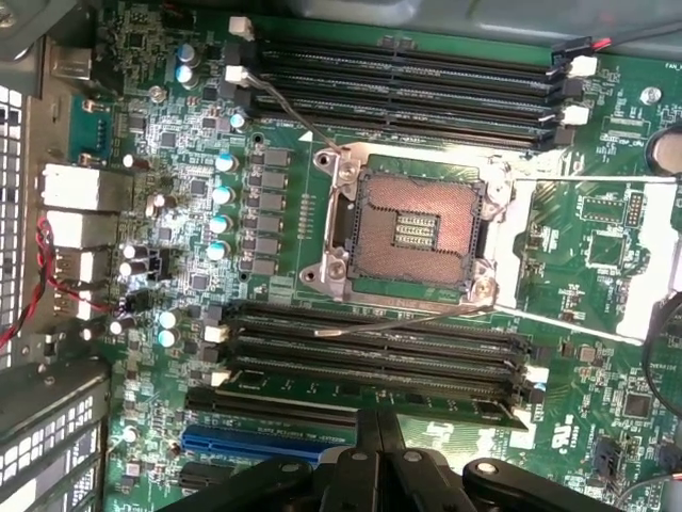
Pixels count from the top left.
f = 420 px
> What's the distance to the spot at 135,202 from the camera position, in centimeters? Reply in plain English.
It's about 20.5 cm away.
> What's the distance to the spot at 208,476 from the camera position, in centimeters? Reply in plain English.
It's about 21.0 cm away.
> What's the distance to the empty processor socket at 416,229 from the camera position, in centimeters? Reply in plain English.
It's about 20.1 cm away.
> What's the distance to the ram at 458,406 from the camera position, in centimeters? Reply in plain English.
It's about 19.3 cm away.
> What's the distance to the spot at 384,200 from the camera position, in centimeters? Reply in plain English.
It's about 19.9 cm away.
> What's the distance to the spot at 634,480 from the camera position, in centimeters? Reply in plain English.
It's about 21.0 cm away.
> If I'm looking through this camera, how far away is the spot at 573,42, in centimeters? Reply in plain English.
About 18.1 cm.
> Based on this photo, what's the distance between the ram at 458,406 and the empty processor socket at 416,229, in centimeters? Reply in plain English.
It comes to 8.5 cm.
